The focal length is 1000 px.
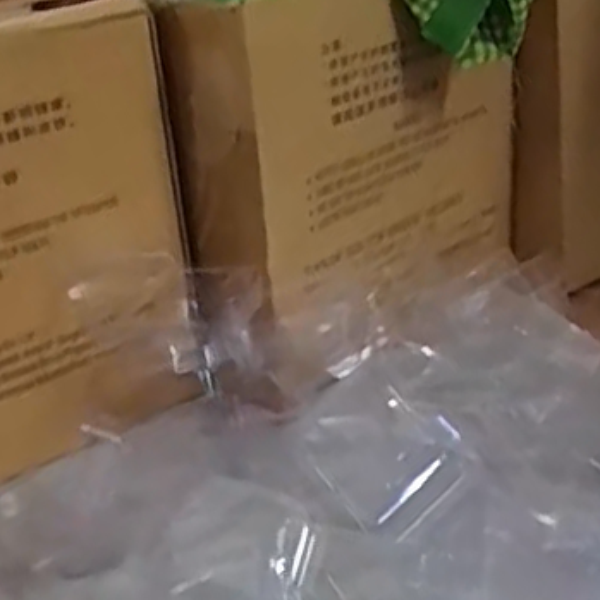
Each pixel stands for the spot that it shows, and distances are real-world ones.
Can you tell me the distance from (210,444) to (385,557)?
159 mm

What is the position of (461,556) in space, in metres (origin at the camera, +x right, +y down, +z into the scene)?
(0.080, 0.126, 0.510)

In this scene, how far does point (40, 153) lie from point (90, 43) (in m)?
0.07

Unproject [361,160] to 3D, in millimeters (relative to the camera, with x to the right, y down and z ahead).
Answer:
(42, -95, 679)

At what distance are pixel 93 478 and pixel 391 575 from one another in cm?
18.4

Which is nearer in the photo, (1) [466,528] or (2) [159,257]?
(1) [466,528]

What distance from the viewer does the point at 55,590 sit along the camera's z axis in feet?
1.76

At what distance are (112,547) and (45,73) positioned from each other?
0.887ft

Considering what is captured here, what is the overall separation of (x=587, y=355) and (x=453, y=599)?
18.2 centimetres

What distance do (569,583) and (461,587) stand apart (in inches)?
1.99

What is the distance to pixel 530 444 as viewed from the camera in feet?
1.85

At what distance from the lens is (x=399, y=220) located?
0.73m

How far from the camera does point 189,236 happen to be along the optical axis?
0.65 meters

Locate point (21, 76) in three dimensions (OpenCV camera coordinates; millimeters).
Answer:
(-158, -127, 557)

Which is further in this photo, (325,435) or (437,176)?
(437,176)

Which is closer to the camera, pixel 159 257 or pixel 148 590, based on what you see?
pixel 148 590

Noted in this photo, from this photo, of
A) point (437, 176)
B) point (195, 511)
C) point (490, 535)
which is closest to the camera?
point (490, 535)

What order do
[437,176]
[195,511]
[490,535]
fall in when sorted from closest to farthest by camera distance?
1. [490,535]
2. [195,511]
3. [437,176]

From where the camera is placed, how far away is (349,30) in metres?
0.64

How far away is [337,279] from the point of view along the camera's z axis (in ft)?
2.25

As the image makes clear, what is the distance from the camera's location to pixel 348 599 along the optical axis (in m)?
0.50

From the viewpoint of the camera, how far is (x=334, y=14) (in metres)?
0.62

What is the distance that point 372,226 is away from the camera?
70.3 cm
